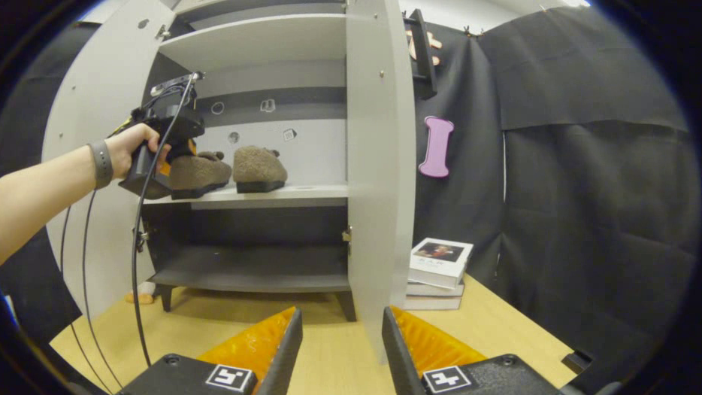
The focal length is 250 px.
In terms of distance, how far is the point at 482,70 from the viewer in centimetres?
90.6

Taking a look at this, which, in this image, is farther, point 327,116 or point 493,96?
point 493,96

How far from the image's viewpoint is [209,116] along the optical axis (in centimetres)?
62.6

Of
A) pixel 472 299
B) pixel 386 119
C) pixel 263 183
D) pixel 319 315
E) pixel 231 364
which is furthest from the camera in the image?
pixel 472 299

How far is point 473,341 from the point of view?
390 millimetres

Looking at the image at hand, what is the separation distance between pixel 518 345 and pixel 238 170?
0.697 metres

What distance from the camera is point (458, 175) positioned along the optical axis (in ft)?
3.249

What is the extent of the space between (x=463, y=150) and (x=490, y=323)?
804 mm

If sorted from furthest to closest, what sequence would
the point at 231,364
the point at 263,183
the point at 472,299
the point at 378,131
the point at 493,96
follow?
the point at 493,96 → the point at 472,299 → the point at 263,183 → the point at 378,131 → the point at 231,364

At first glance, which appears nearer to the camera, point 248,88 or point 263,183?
point 263,183

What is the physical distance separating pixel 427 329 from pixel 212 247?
2.129 feet

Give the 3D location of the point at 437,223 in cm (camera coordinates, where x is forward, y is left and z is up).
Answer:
(102.4, -38.7, -12.8)

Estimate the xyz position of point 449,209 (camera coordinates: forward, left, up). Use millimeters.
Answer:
(1015, -445, -55)

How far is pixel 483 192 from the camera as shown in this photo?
0.999 m

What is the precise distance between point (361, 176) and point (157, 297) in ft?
2.162

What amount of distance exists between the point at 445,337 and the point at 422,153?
956 mm

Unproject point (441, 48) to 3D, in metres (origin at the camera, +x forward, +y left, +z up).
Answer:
(0.911, -0.455, 0.853)

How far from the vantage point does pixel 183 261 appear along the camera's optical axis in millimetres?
469

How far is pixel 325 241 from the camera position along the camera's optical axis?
65.2 cm

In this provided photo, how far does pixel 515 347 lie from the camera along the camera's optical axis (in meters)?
0.330

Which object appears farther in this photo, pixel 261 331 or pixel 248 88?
pixel 248 88

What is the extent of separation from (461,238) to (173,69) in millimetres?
1352

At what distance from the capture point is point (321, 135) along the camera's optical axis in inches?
26.63
